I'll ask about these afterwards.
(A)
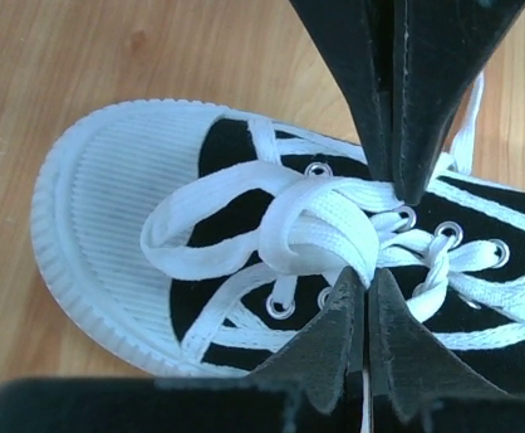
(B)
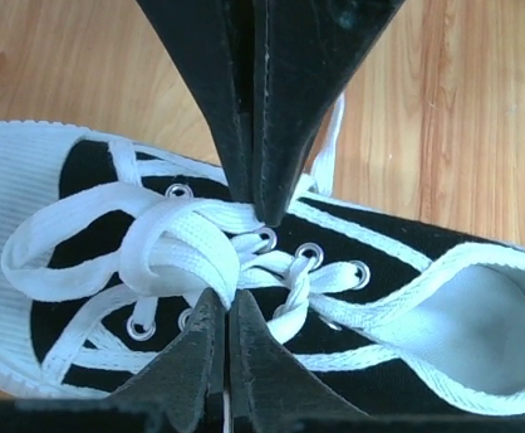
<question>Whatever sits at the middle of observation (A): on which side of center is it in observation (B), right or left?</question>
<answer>left</answer>
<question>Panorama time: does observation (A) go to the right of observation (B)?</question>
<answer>no</answer>
